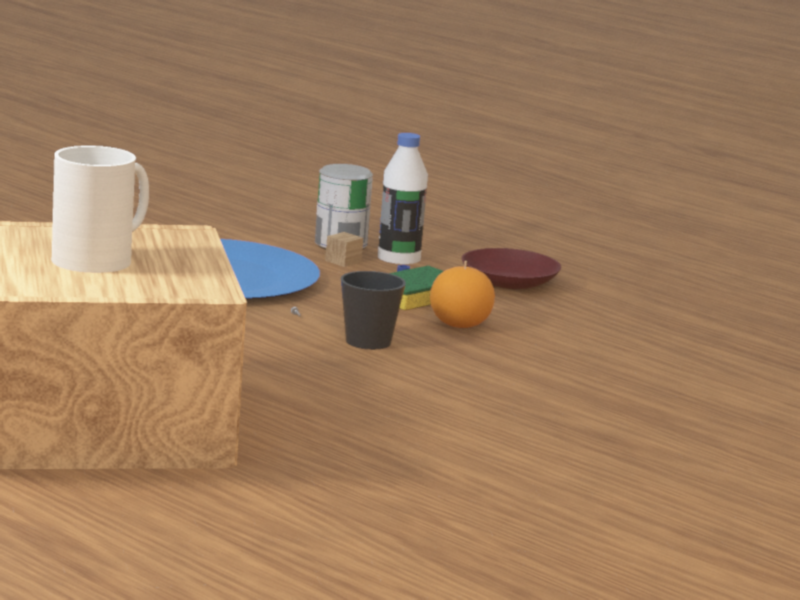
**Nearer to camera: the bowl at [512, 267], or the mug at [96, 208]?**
the mug

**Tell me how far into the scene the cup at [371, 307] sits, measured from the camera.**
~8.4 ft

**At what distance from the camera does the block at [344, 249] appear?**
~9.5 ft

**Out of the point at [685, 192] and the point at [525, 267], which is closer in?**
the point at [525, 267]

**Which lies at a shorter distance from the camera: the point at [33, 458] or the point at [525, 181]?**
the point at [33, 458]

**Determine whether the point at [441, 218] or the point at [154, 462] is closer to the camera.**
the point at [154, 462]

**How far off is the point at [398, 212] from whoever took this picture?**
~9.6 ft

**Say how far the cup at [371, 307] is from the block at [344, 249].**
~1.2 ft

